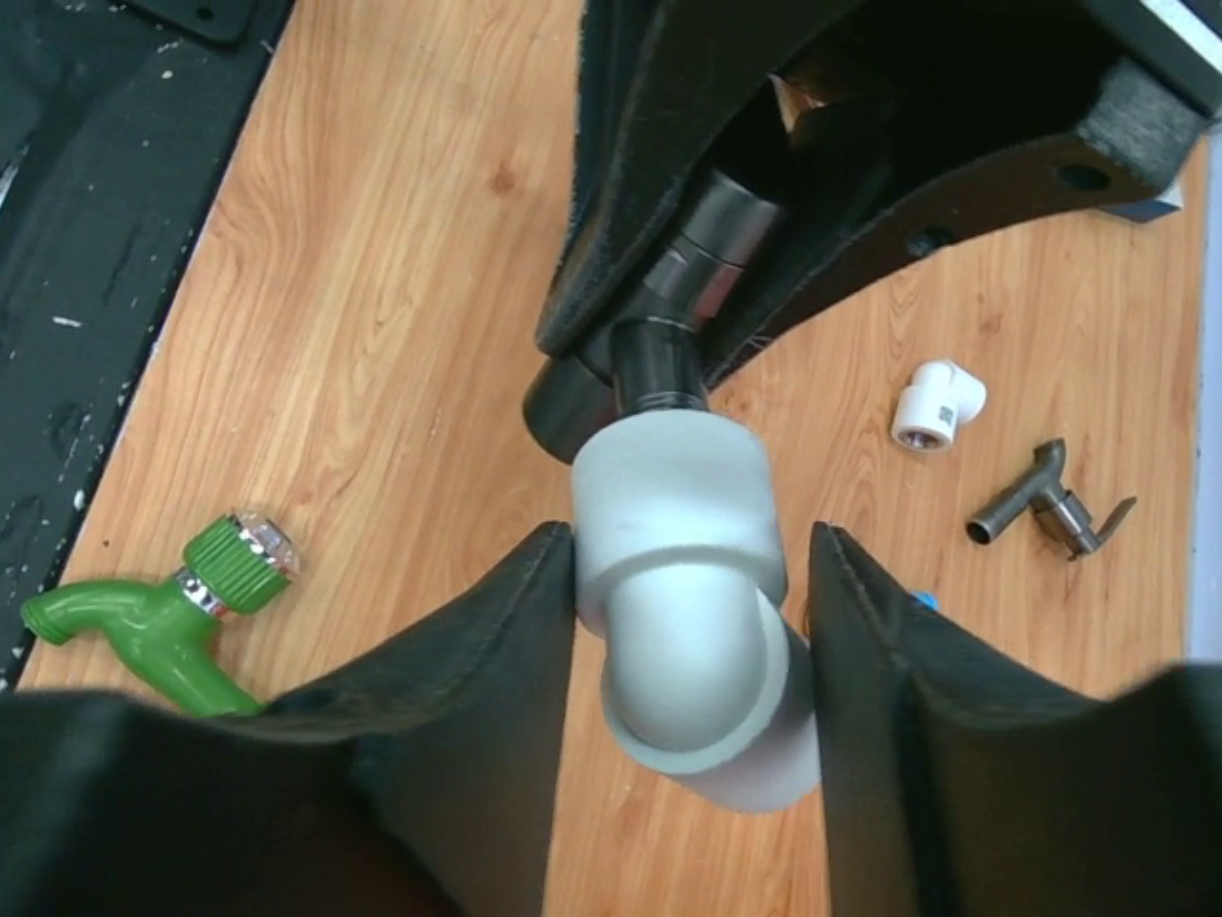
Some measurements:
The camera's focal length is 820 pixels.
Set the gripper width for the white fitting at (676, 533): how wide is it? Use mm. 31 mm
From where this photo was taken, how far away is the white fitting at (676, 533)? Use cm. 12.7 cm
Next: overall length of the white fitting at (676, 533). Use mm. 65 mm
